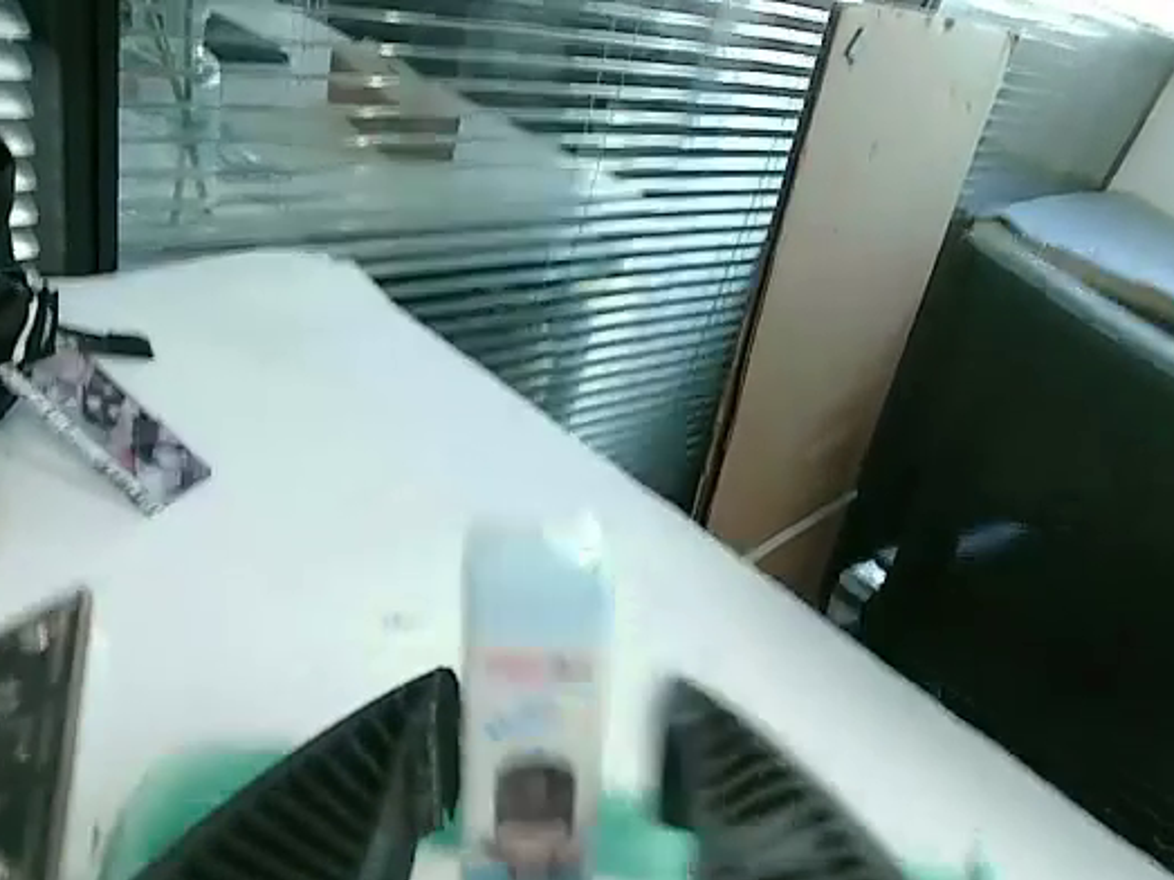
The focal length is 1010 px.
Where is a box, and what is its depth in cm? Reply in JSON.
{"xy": [535, 753], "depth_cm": 12.8}
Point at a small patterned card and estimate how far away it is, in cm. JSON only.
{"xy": [115, 429], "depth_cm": 48.1}
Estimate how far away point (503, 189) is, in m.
0.888
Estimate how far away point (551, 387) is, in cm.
107.7
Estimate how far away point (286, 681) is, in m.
0.422
